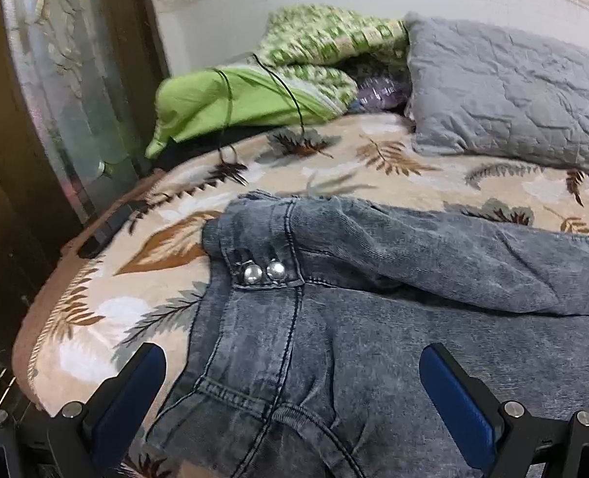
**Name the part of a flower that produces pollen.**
The anther

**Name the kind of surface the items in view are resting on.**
A bed

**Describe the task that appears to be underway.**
The gripper seems to be folding or arranging a piece of denim clothing.

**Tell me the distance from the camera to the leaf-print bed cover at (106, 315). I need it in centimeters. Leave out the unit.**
27.6

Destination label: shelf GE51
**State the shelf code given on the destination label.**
GE51

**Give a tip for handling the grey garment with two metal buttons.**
Grip it by an edge and lift gently so the fabric doesn't bunch up.

